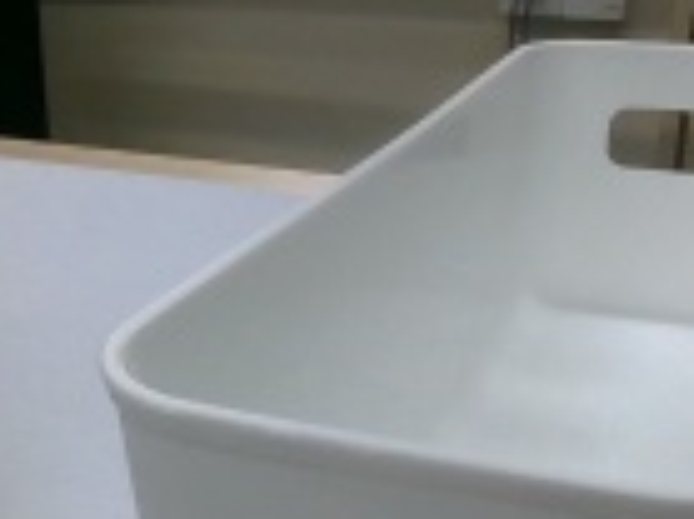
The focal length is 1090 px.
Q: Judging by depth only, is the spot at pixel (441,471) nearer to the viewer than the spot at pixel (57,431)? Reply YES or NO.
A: YES
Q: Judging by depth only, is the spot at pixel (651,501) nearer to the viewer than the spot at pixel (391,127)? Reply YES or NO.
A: YES
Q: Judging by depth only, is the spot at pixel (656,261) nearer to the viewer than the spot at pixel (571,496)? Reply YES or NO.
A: NO
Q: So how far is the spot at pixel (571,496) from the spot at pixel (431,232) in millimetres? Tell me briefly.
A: Going straight from the spot at pixel (571,496) to the spot at pixel (431,232) covers 167 mm.
